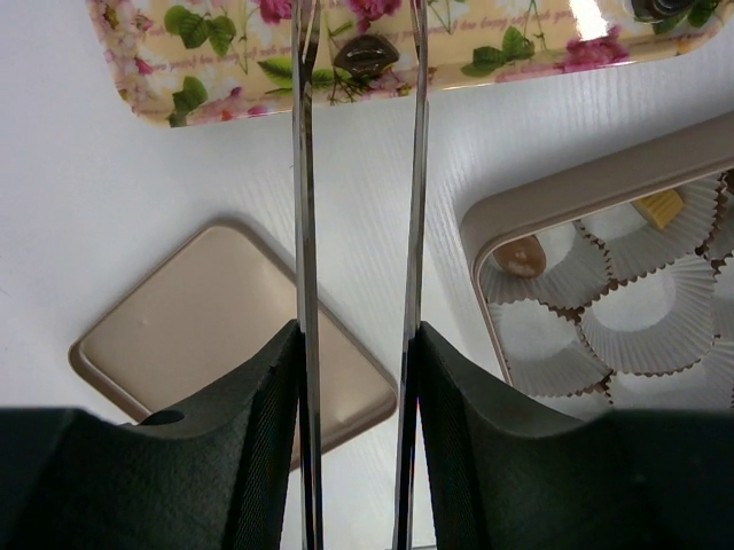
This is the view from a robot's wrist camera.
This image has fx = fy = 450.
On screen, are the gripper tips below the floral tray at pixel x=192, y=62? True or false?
True.
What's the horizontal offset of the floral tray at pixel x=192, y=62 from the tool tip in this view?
To line the gripper up with the floral tray at pixel x=192, y=62, it needs to move 3.5in to the left.
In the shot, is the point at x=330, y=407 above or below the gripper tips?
In the shot, the point at x=330, y=407 is below the gripper tips.
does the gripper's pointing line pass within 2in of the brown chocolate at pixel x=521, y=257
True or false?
False.
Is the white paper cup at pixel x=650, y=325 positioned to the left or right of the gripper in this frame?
The side of the gripper that the white paper cup at pixel x=650, y=325 is on is the right.
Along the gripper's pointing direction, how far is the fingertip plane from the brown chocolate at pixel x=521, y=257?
The fingertips would draw level with the brown chocolate at pixel x=521, y=257 after a forward move of 3.5in.
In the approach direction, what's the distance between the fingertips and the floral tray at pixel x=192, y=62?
To be level with the floral tray at pixel x=192, y=62, the gripper must still advance 6.2in.
